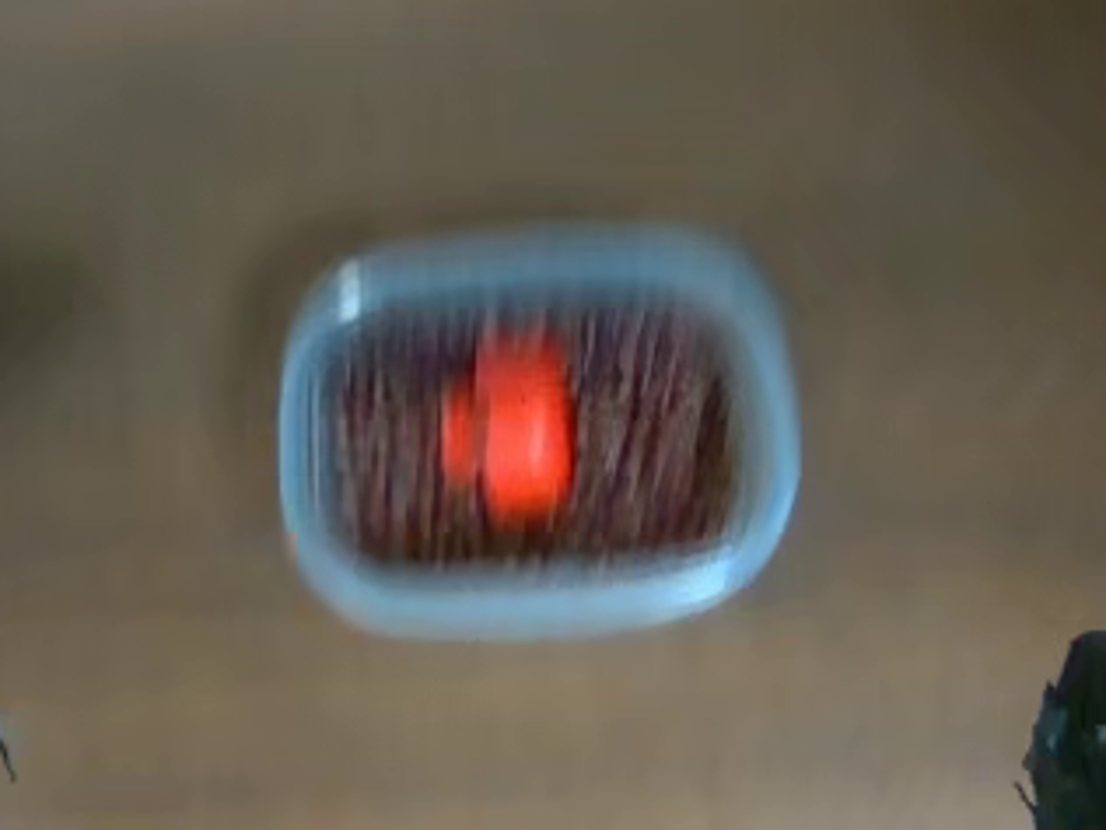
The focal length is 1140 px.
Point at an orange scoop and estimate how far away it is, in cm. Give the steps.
Location: (509, 422)
Endpoints: (507, 341), (507, 523)
Size in pixels = 523 - 341 = 182 px
Actual size ≈ 6.2 cm
Distance = focal length * actual size / size in pixels = 1140 * 6.2 / 182 = 38.8 cm
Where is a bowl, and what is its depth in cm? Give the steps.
Location: (533, 267)
Endpoints: (282, 445), (796, 422)
Size in pixels = sqrt((796 - 282)^2 + (445 - 422)^2) = 515 px
Actual size ≈ 16.5 cm
Distance = focal length * actual size / size in pixels = 1140 * 16.5 / 515 = 36.5 cm
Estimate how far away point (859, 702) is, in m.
0.396
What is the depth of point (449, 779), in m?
0.390
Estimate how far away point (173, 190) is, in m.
0.494
